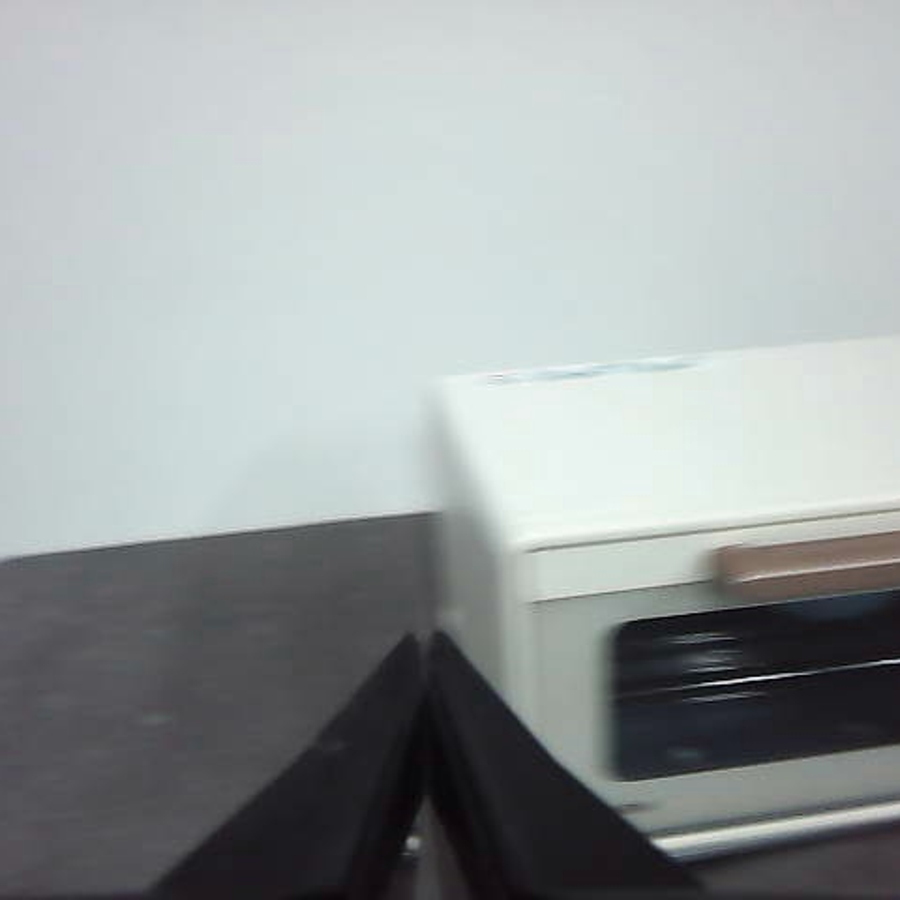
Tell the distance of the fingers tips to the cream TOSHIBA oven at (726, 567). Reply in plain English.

I'd put it at 9.4 in.

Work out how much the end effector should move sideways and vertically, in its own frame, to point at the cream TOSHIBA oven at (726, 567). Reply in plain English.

You'd move 4.6 in to the right and 3.5 in down.

